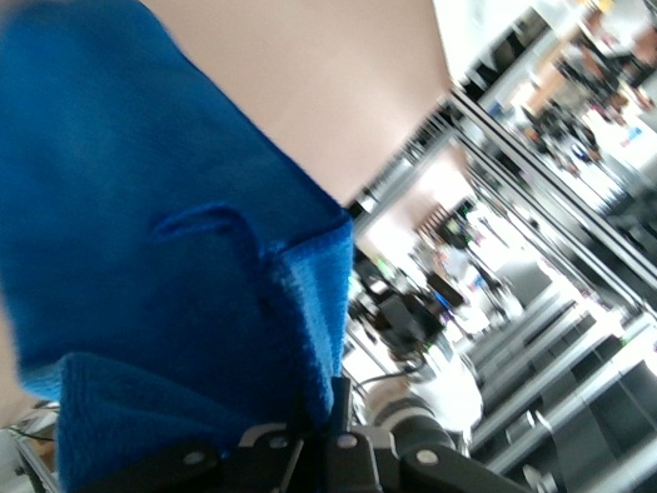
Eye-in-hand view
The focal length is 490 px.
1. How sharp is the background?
Blurry, with some overexposed areas
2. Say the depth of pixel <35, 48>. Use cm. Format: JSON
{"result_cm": 24.8}
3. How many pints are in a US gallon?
8 pints
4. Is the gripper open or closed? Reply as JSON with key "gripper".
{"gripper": "closed"}
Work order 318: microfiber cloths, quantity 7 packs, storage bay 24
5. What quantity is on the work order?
The work order lists a quantity of 7 packs.
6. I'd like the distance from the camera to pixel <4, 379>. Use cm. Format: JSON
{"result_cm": 84.2}
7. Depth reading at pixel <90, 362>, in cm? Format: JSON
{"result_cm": 16.7}
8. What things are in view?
Blue towel, black gripper, robot arm, metal railings, table
